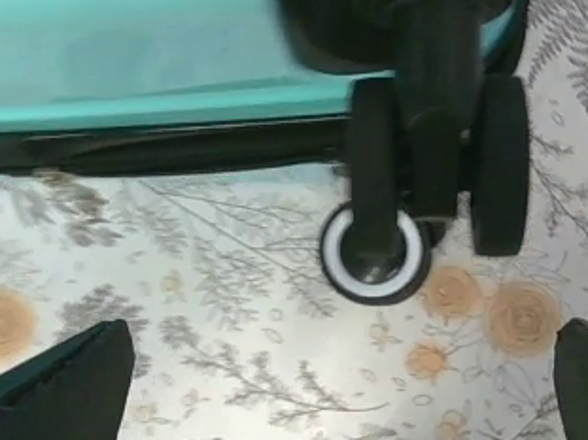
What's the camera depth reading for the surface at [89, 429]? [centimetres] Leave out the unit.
12.8
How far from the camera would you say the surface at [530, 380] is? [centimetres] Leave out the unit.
37.8
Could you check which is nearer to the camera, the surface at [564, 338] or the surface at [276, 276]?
surface at [564, 338]
